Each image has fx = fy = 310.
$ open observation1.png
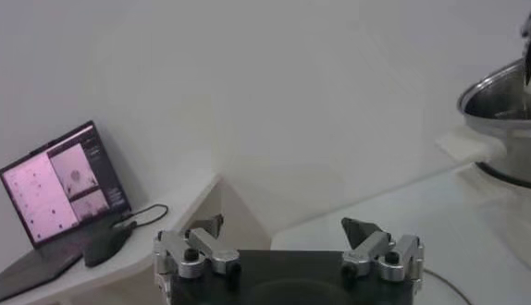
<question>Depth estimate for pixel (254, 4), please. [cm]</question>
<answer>64.5 cm</answer>
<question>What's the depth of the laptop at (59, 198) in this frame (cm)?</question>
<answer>83.2 cm</answer>
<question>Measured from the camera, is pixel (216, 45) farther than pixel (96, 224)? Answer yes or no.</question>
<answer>no</answer>
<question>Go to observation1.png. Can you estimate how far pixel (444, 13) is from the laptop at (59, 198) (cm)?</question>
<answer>102.9 cm</answer>
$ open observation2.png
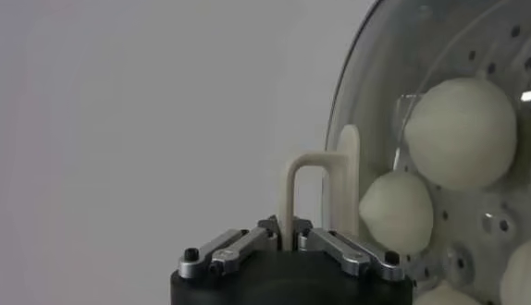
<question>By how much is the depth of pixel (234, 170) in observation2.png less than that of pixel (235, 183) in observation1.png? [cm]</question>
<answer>26.7 cm</answer>
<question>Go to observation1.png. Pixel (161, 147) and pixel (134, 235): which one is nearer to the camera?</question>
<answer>pixel (134, 235)</answer>
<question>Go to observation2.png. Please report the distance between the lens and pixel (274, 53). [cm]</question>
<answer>51.0 cm</answer>
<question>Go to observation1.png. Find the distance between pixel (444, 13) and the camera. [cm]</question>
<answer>58.5 cm</answer>
